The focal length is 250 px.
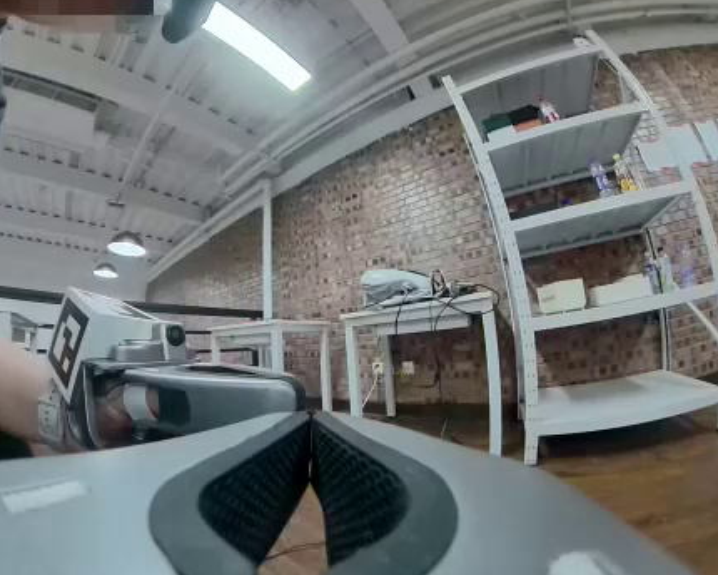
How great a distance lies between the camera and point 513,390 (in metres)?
1.372

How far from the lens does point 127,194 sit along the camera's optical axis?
2483mm

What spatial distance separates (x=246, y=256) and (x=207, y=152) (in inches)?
53.70

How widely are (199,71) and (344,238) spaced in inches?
76.22

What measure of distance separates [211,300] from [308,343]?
2024mm

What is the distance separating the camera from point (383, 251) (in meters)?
1.983

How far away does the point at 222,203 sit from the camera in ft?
11.279

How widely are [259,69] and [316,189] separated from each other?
48.33 inches

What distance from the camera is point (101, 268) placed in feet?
10.525

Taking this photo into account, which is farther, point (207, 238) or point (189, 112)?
point (207, 238)

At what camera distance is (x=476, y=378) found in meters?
1.482

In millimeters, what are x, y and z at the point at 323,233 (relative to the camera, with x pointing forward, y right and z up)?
(2335, -330, 512)

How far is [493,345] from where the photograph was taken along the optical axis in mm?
1023

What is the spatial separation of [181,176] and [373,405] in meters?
3.529

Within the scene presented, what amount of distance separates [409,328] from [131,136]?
3.329m

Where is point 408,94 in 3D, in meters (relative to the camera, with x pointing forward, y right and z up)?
(1.987, 0.488, 1.716)

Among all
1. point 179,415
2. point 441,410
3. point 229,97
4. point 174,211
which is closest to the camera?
point 179,415

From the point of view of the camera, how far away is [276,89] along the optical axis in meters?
1.900

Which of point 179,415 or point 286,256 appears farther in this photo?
point 286,256

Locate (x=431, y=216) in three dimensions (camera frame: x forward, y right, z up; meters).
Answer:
(1.808, 0.530, 0.511)

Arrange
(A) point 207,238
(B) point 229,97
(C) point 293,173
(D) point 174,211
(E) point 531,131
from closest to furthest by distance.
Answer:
1. (E) point 531,131
2. (B) point 229,97
3. (C) point 293,173
4. (D) point 174,211
5. (A) point 207,238

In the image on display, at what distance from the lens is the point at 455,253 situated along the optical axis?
169.3 cm

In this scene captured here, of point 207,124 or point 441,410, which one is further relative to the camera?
point 207,124
